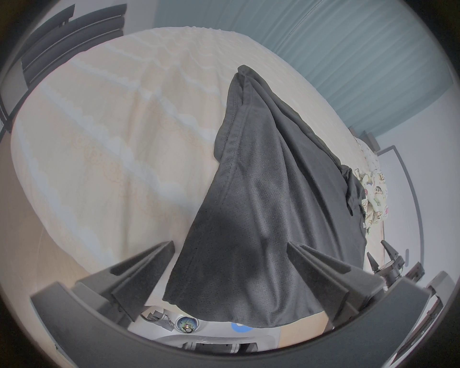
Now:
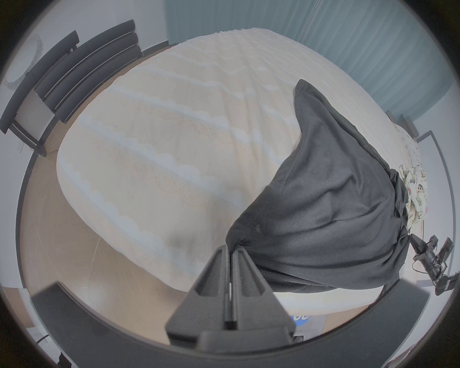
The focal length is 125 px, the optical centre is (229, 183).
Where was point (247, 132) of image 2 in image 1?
[154, 93]
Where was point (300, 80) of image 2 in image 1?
[243, 65]
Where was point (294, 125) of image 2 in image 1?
[214, 94]
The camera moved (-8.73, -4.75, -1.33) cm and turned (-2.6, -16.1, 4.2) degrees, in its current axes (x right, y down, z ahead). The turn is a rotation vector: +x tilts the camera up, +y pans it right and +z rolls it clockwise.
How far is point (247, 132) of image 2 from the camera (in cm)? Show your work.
Same point in image 1: (154, 93)
Lens distortion: too large to triangulate
Depth by eye ≈ 14.8 cm
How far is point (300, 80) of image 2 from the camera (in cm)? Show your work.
Same point in image 1: (243, 65)
Lens distortion: too large to triangulate
Depth by eye ≈ 19.6 cm
